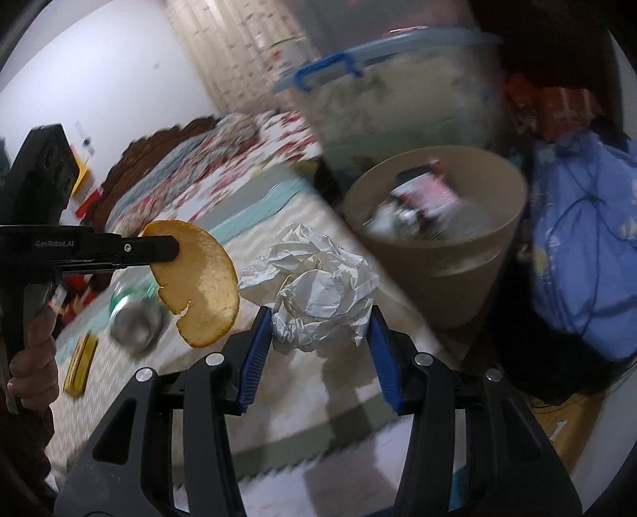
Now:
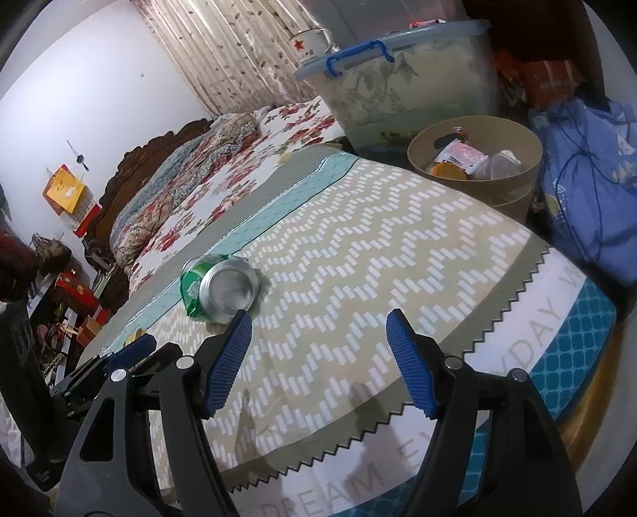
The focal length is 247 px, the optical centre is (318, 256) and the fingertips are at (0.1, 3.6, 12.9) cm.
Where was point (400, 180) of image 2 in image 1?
[315, 229]
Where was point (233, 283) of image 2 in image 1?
[133, 321]
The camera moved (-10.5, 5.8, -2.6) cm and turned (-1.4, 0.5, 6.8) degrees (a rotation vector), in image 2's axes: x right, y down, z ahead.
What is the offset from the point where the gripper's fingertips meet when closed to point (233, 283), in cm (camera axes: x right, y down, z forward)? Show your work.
In image 1: (133, 321)
Lens distortion: too large to triangulate
Estimated depth ≈ 23.3 cm
Right of the camera ≈ -8.4 cm
Down from the camera ≈ 2.7 cm
From the fingertips = (right, down, depth) - fingertips = (-8.4, 2.7, 23.3) - (0.1, 3.6, 12.9) = (-8.5, -0.9, 10.4) cm
Would the fingertips close on that exact spot? no
